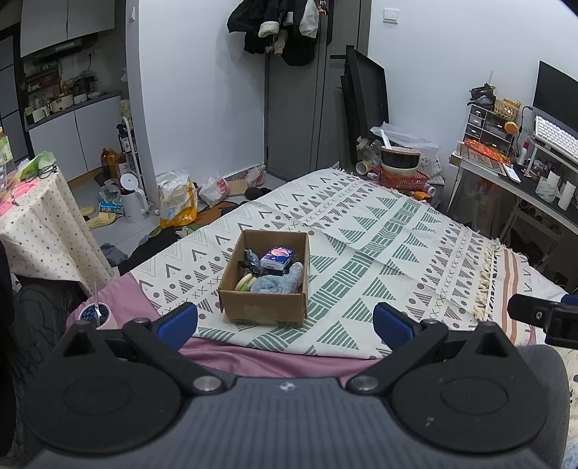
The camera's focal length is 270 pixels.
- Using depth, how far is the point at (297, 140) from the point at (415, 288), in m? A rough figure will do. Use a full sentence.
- A straight line from the point at (297, 140) to the point at (415, 288) would be 1.4 m long.
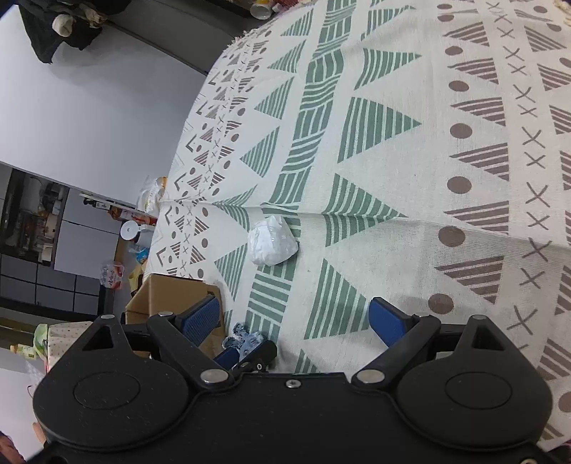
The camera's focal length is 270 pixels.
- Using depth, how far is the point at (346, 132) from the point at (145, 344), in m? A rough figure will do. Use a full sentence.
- A straight line from the point at (346, 132) to the point at (145, 344) would be 0.2 m long.
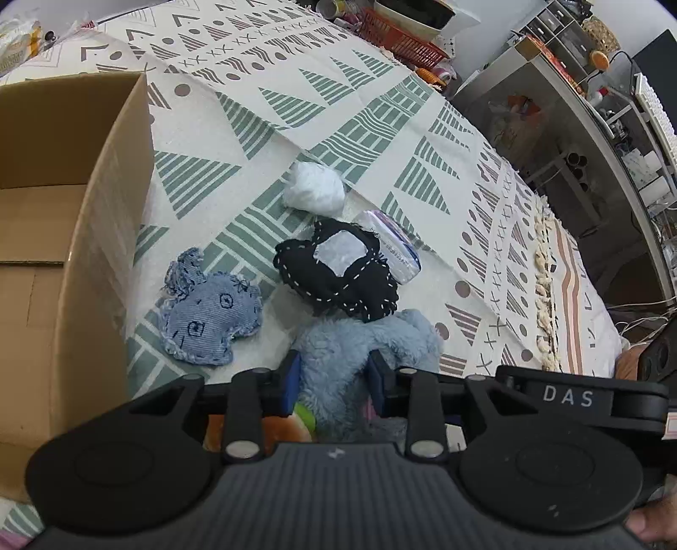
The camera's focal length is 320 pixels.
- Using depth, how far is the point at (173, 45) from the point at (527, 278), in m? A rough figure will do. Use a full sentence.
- A straight line from the point at (173, 45) to the point at (527, 278) would be 0.6 m long.
